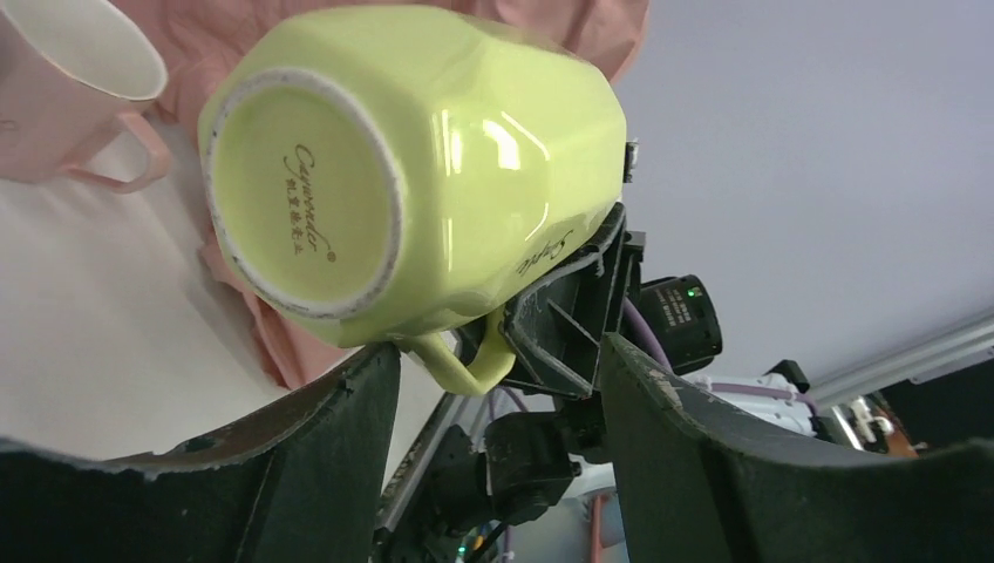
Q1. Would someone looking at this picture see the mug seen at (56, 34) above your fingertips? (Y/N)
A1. Y.

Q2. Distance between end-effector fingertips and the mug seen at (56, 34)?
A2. roughly 33.5 cm

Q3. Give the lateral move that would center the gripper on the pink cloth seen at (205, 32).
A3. Just about 23.4 cm to the left.

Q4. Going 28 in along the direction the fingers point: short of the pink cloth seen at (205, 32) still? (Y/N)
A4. N

